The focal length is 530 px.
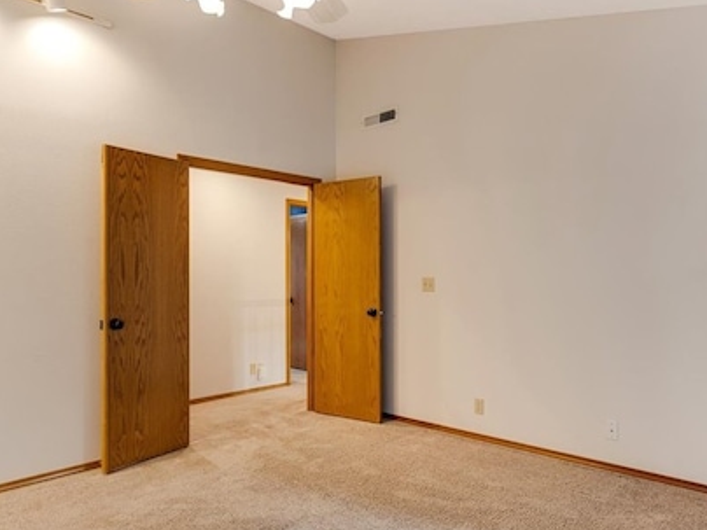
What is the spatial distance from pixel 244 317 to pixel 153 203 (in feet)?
7.65

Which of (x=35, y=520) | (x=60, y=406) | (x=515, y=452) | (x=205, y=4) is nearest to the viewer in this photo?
(x=205, y=4)

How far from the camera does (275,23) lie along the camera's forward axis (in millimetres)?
4365

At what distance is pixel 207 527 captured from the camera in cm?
251

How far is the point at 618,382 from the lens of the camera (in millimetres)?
3450

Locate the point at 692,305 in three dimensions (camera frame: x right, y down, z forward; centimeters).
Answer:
(193, 23, 320)

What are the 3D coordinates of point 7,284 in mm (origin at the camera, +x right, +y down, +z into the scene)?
(-1947, 109, 2859)

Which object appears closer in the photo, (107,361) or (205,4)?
(205,4)

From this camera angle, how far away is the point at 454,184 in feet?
13.7

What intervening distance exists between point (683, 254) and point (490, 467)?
1716 millimetres

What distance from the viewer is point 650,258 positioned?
3329mm

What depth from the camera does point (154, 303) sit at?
3453mm

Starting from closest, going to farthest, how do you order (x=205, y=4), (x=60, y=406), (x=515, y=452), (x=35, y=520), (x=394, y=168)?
(x=205, y=4), (x=35, y=520), (x=60, y=406), (x=515, y=452), (x=394, y=168)

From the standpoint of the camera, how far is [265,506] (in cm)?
277

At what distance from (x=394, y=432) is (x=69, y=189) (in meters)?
2.88

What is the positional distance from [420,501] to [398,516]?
25 centimetres

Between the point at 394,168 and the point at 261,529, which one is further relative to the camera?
the point at 394,168

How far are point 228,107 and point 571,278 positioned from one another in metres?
2.75

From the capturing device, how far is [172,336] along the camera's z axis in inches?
140

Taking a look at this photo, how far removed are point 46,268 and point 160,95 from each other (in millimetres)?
1402

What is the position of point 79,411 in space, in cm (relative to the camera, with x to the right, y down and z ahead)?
(-169, 91, 316)

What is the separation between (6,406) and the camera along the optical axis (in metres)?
2.84

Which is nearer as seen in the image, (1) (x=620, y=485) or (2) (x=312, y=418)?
(1) (x=620, y=485)
